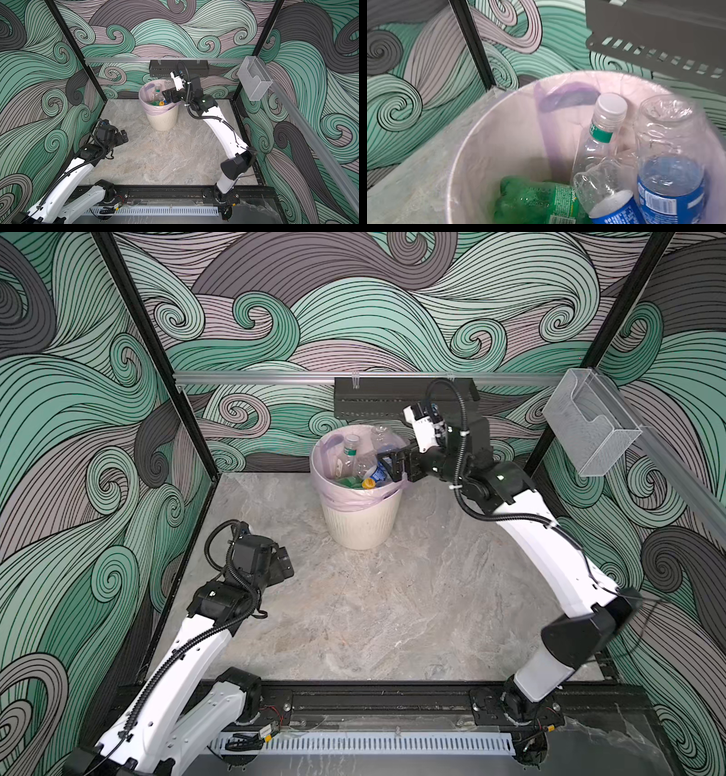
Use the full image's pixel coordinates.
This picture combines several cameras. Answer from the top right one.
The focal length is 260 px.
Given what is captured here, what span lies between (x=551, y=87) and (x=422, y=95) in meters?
0.522

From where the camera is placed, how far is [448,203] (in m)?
0.243

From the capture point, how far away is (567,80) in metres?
0.343

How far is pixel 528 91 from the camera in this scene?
1.110 ft

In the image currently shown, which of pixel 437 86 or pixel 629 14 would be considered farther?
pixel 437 86

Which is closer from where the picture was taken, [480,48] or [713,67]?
[713,67]

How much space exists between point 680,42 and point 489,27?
0.580m

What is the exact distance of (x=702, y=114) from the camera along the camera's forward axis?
10.19 inches

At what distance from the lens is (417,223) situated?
57.5 cm

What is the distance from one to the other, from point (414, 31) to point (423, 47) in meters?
0.043

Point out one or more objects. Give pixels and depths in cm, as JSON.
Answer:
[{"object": "plastic bottles", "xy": [670, 186], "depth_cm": 25.1}]

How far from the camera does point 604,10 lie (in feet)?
0.892

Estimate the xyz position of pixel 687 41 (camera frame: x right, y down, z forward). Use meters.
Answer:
(0.126, -0.059, 0.231)

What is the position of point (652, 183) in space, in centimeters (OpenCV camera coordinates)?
(10.7, 6.8, 25.8)

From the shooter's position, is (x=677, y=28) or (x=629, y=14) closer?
(x=677, y=28)

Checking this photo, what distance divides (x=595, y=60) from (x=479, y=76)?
0.446 metres

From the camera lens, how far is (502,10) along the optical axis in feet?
2.128

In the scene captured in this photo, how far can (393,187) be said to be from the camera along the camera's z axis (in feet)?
2.135
